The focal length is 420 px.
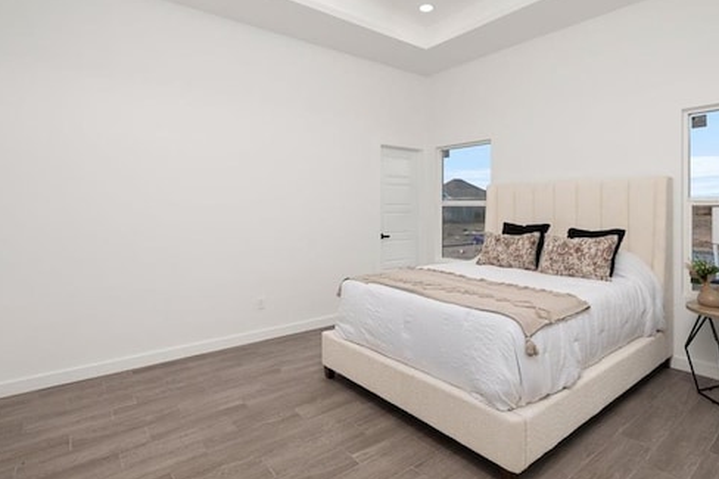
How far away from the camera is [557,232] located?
3781mm

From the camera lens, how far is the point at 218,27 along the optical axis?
147 inches

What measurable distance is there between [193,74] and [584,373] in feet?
12.1

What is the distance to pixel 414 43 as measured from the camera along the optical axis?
14.2ft

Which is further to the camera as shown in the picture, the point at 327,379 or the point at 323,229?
the point at 323,229

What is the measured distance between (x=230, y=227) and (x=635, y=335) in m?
3.37

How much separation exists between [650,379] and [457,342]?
1887 mm

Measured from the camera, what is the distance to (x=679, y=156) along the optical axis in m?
3.07

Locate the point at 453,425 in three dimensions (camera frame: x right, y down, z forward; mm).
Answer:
(482, 935, 2163)

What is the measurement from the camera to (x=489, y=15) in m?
3.74

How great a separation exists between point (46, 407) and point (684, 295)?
456cm

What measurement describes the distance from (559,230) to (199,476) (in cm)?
331

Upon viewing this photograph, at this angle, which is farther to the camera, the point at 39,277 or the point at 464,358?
the point at 39,277

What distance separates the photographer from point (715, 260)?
3.00 meters

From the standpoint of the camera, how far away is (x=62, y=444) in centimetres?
247

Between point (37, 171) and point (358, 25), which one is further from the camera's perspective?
point (358, 25)

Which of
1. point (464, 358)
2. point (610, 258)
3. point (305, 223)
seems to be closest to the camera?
point (464, 358)

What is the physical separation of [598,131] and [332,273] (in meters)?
2.98

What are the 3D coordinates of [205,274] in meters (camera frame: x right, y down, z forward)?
(-1.33, 0.30, 3.81)

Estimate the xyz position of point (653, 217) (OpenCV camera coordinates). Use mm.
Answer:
(2341, -177, 3148)

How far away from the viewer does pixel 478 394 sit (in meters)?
2.06

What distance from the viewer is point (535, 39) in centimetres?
399

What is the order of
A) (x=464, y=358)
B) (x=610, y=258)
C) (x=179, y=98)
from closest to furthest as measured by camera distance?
1. (x=464, y=358)
2. (x=610, y=258)
3. (x=179, y=98)
